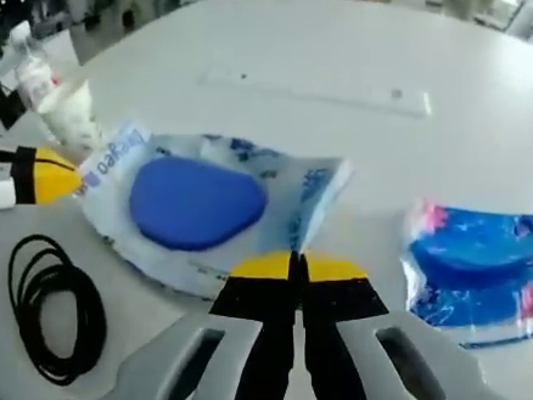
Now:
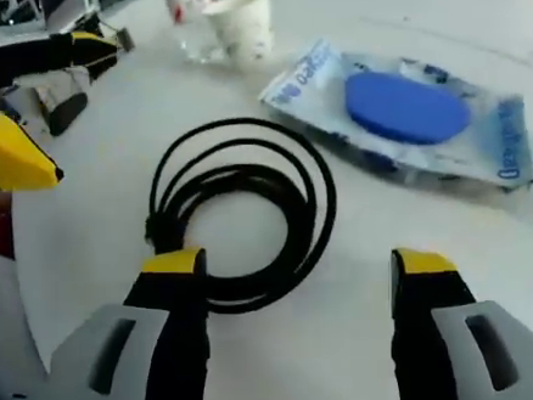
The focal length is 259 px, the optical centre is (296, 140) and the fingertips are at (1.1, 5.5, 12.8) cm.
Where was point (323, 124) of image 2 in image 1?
[101, 225]
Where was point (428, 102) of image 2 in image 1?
[216, 191]
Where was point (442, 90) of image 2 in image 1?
[240, 171]
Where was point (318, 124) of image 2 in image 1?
[97, 225]
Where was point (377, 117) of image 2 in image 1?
[148, 218]
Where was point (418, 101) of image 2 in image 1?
[204, 191]
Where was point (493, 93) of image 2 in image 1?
[302, 165]
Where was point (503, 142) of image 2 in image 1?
[288, 239]
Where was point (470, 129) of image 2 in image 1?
[261, 221]
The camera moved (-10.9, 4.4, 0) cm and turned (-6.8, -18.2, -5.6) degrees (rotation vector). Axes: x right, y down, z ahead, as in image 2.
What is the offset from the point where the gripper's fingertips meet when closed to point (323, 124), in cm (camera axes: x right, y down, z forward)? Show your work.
Same point in image 1: (101, 225)
Lens distortion: too large to triangulate
Estimated depth ~ 18.5 cm
Right of the camera = (x - centre x) * depth / focal length = (323 - 296) * 18.5 / 259 = 1.9 cm
Down from the camera = (y - centre y) * depth / focal length = (124 - 140) * 18.5 / 259 = -1.1 cm
Offset = (right, down, depth) - fingertips = (1.9, -1.1, 18.5) - (1.1, 5.5, 12.8) = (0.8, -6.6, 5.7) cm
Between the fingers? no
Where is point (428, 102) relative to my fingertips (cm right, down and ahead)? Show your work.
Same point in image 1: (216, 191)
Lens distortion: too large to triangulate
Estimated depth ~ 18.2 cm
Right of the camera ~ 10.3 cm
Down from the camera ~ -2.9 cm
Offset = (right, down, depth) - fingertips = (10.3, -2.9, 18.2) - (1.1, 5.5, 12.8) = (9.2, -8.4, 5.4) cm
Between the fingers? no
